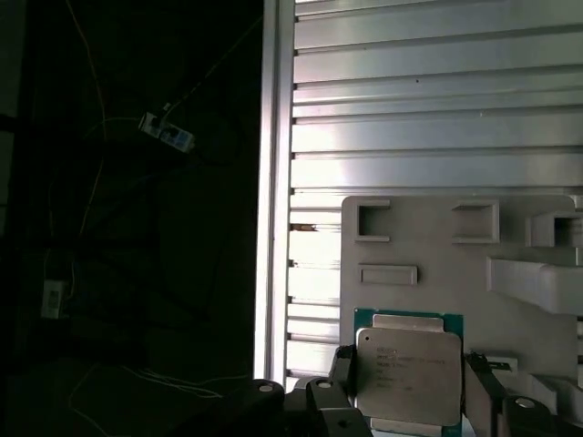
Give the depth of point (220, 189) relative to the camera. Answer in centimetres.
118.0 cm

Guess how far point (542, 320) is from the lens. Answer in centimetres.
32.9 cm

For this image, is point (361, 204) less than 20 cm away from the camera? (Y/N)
N

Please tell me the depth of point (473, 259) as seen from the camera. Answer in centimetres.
34.2 cm

